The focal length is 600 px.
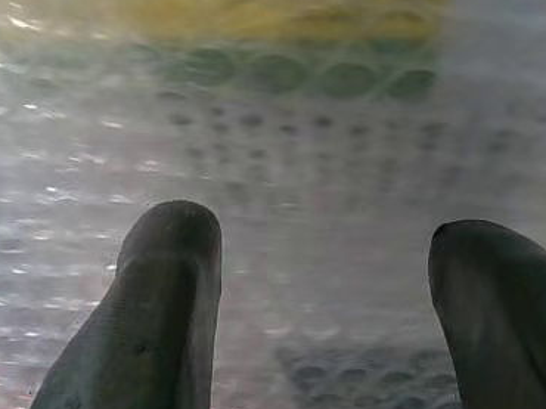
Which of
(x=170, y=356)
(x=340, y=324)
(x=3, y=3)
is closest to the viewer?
(x=170, y=356)

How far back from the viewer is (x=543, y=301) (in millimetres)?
70

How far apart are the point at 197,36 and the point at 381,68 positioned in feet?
0.100

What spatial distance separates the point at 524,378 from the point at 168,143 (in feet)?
0.232

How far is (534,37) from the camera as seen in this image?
0.306ft

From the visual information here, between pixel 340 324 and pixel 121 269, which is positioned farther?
pixel 340 324

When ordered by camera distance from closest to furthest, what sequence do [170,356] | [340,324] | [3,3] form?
[170,356], [3,3], [340,324]

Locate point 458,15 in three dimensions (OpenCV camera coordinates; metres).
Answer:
(0.028, -0.029, 0.092)

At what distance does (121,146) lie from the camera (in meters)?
0.110

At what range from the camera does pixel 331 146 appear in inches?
4.31

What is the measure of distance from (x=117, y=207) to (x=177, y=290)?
0.052 metres

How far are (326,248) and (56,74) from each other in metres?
0.061

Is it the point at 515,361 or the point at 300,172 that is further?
the point at 300,172

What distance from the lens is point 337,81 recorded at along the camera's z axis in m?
0.101

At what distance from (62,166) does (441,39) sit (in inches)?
2.80

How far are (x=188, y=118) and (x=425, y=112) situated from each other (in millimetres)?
42

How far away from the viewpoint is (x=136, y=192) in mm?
117

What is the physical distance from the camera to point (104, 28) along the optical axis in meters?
0.096

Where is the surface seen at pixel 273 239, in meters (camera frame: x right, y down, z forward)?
(0.000, 0.007, 0.122)

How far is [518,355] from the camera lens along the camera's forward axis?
0.067m

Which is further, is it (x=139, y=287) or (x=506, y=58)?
(x=506, y=58)

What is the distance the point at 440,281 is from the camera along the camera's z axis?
3.81 inches

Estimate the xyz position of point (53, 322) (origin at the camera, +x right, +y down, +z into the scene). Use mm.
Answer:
(-51, 27, 140)
